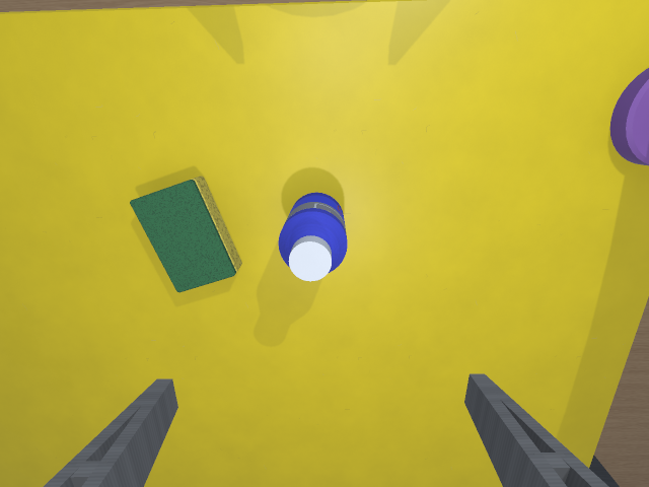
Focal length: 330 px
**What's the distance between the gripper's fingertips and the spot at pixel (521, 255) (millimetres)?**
336 millimetres

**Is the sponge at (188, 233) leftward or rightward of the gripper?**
left

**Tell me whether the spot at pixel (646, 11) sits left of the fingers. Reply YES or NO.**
NO

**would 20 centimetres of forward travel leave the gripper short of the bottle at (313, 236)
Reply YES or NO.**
NO

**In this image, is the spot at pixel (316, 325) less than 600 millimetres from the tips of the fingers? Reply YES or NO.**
YES

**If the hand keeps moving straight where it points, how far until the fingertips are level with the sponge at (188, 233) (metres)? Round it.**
0.23 metres

